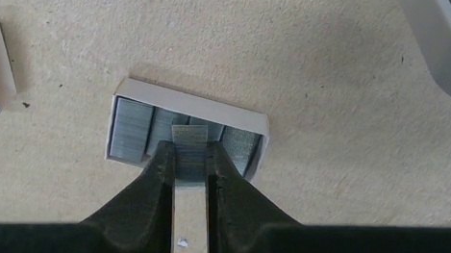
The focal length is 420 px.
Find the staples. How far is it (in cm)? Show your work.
Position in the image: (191, 148)
Edges: (190, 125), (190, 186)
Apparent span = 186 - 125 = 61 px
True span ≈ 2.2 cm
Distance from the camera = focal length · true span / apparent span = 420 · 2.2 / 61 = 15.1 cm
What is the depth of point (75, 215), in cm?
18.8
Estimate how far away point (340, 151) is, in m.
0.16
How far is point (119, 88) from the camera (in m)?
0.15
